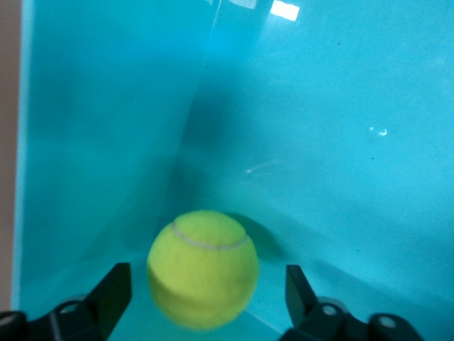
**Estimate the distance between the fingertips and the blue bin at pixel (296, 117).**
0.104 meters

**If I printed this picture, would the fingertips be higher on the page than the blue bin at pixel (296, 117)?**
No

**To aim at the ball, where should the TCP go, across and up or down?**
Left by 0.003 meters / up by 0.014 meters

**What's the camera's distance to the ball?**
0.145 meters

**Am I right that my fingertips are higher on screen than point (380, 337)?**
Yes

